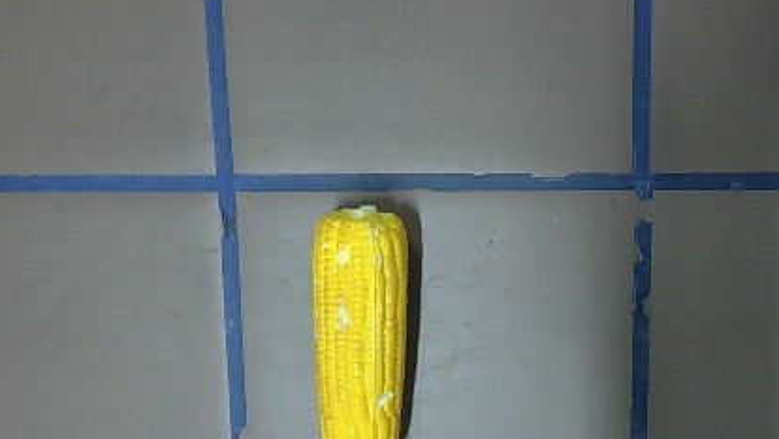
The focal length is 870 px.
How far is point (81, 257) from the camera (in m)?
0.519
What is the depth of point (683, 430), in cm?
52.4
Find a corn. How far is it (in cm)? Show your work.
Location: (360, 251)
Edges: (317, 366), (403, 366)
Span in the image = 403 - 317 = 86 px
Physical span: about 4.8 cm
Distance = focal length * physical span / span in the image = 870 * 4.8 / 86 = 48.6 cm
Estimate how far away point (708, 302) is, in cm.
51.0
